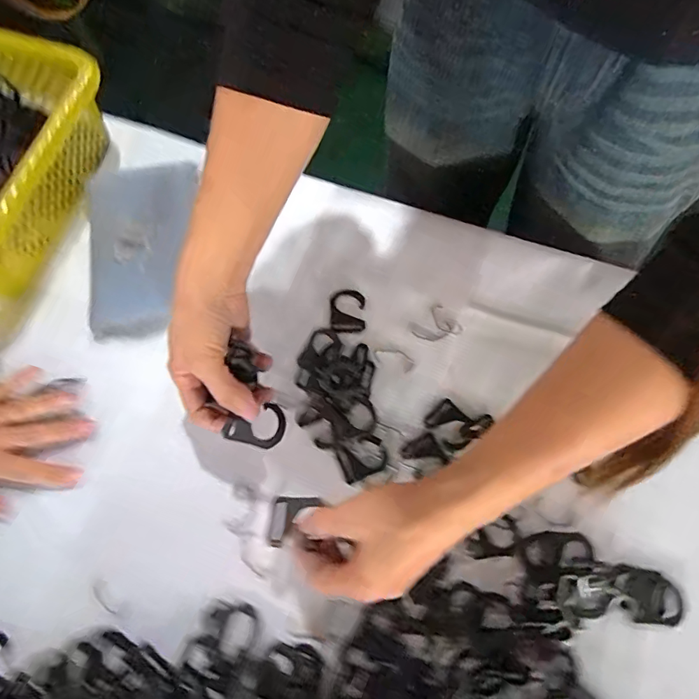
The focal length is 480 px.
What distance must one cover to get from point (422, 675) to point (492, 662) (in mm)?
54

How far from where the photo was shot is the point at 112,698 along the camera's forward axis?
1.164 feet

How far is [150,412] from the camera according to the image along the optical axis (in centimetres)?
44.0

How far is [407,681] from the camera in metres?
0.363

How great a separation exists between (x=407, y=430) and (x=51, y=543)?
31.8 cm

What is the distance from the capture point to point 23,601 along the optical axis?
0.390 m

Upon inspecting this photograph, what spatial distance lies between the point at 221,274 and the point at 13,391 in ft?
0.796

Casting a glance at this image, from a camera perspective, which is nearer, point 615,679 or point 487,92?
point 615,679

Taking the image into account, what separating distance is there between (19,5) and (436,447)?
135.1cm

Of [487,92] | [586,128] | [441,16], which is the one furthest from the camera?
[487,92]

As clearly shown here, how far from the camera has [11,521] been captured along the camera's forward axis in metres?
0.407

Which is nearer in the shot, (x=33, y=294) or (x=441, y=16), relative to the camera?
(x=441, y=16)

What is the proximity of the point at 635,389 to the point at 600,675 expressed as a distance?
0.873 ft

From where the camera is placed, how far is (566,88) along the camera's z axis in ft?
1.273

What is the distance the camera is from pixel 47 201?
461mm

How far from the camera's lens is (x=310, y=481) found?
41.5 cm

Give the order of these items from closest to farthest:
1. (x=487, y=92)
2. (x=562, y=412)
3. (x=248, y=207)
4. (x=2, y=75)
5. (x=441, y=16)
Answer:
(x=562, y=412) < (x=248, y=207) < (x=441, y=16) < (x=487, y=92) < (x=2, y=75)

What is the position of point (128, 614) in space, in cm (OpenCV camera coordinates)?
(-17.6, 21.1, 38.2)

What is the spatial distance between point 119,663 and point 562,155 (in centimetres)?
56.4

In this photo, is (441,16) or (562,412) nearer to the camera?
(562,412)

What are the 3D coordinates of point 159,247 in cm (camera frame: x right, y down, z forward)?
(-17.9, -9.6, 45.2)

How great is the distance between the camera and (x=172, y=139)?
50.8 cm

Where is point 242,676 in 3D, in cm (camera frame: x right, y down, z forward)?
(-8.1, 24.8, 36.3)
